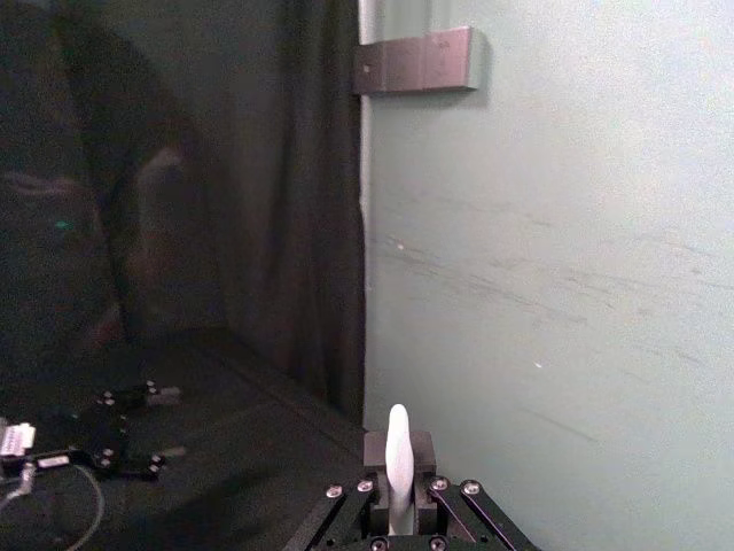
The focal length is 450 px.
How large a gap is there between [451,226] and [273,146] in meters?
0.38

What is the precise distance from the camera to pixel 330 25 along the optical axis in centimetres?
82.3

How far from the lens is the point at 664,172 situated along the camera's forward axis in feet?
1.82

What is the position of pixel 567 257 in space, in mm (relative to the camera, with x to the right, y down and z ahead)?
(298, -28, 668)

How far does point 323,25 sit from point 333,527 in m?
0.88

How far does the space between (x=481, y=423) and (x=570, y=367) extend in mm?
235

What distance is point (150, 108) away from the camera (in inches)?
29.54

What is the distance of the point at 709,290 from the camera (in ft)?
1.80

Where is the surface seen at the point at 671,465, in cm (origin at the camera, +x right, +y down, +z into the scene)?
(42.9, 26.6, 63.0)

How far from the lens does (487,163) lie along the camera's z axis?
0.73m

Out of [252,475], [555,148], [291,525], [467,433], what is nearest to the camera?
[291,525]

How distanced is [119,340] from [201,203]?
0.30 meters

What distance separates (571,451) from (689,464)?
16.8 cm

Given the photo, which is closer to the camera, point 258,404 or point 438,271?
point 258,404

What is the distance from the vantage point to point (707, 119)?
0.51m

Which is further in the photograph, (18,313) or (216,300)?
(216,300)

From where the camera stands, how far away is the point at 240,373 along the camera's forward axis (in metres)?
0.75

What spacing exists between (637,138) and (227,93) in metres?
0.65

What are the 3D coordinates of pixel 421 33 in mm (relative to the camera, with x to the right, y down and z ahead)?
(93, -411, 761)

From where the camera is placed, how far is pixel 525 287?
2.392 feet

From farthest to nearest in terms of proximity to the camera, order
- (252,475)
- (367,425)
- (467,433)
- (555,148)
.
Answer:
1. (367,425)
2. (467,433)
3. (555,148)
4. (252,475)

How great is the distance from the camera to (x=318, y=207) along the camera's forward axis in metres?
0.93

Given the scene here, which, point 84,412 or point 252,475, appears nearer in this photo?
point 84,412
